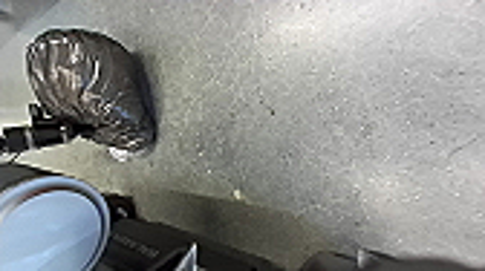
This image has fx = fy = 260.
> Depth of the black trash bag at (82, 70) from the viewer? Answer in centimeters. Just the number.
50.9
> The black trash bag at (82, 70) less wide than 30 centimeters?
yep
